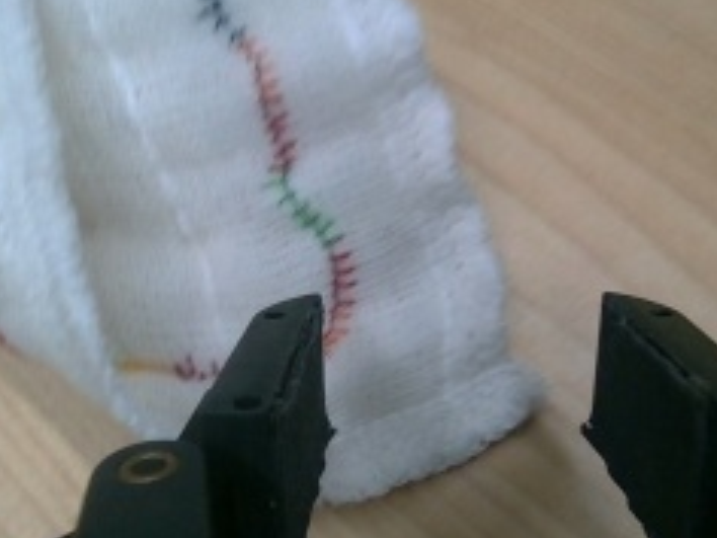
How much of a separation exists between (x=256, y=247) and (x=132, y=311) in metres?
0.026

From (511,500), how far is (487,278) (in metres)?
0.042

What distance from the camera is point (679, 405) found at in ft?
0.230

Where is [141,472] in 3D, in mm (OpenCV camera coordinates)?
(-21, 19, 64)

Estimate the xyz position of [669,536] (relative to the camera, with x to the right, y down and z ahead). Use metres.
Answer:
(0.035, 0.030, 0.071)

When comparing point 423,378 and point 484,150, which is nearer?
point 423,378

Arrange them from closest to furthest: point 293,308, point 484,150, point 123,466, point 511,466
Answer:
point 123,466 < point 293,308 < point 511,466 < point 484,150

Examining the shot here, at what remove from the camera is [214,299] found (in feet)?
0.425

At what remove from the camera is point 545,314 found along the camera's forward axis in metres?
0.127

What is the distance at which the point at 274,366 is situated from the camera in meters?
0.077

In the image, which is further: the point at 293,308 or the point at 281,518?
the point at 293,308

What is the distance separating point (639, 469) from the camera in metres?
0.079

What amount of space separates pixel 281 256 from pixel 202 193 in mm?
20

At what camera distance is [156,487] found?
0.061 meters

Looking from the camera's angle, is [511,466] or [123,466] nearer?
[123,466]

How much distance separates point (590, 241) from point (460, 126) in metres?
0.038

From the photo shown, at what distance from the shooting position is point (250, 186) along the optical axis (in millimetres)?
137

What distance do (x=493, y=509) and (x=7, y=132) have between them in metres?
0.105

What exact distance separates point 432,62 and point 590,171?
4.4cm

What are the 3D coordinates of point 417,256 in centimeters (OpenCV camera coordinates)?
(1.2, -0.2, 13.2)

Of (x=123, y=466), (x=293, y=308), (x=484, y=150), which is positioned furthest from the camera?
(x=484, y=150)

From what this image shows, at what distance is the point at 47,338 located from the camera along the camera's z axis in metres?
0.111

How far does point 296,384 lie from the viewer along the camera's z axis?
0.247 ft
